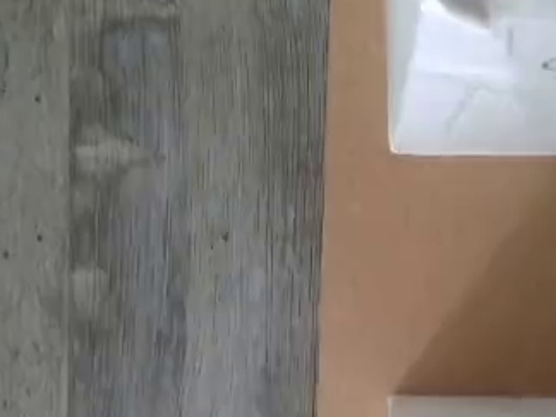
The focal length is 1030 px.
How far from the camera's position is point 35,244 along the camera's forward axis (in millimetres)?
383

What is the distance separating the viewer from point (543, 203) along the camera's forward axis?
0.298 metres

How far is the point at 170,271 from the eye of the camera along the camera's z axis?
38.0cm

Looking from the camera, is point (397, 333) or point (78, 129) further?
point (78, 129)

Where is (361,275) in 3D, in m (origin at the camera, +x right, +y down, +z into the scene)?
(0.024, 0.020, 0.304)

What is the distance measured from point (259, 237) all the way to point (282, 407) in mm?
62

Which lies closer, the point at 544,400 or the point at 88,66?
the point at 544,400

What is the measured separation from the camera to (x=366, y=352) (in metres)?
0.303

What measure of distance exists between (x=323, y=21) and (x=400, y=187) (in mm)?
100

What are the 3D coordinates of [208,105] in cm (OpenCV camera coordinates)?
(-2.5, -3.7, 38.2)

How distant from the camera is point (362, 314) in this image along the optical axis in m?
0.303

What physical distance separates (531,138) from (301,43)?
148mm

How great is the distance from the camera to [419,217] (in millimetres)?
303

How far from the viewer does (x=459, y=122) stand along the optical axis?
223 millimetres

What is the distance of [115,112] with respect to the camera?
1.259 feet

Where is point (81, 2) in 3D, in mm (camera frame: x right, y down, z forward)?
(-69, -73, 386)

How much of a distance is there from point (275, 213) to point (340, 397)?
95 mm

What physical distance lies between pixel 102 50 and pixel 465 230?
6.19 inches

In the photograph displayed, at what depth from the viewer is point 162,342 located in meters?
0.379

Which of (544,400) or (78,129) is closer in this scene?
(544,400)

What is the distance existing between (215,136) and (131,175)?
0.109 ft
